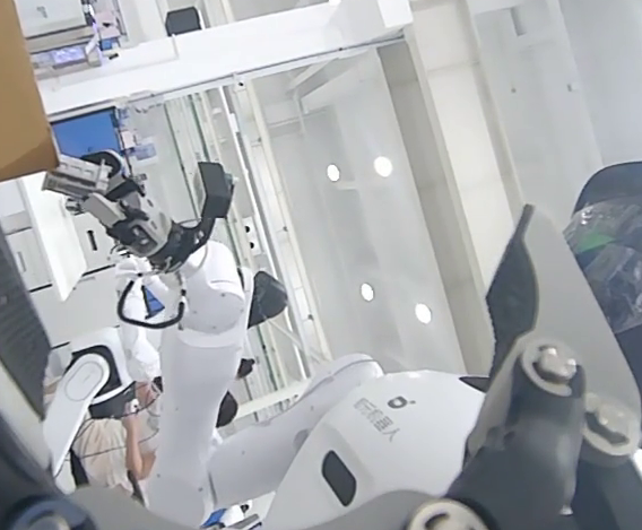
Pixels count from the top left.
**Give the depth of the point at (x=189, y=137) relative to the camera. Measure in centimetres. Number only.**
727.3

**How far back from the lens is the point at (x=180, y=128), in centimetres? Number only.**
719.2

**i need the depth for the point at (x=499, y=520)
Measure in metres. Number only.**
0.072

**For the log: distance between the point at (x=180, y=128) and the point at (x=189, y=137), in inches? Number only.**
7.1

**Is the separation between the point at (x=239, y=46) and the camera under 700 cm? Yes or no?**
yes

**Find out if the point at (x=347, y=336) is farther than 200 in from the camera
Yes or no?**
yes

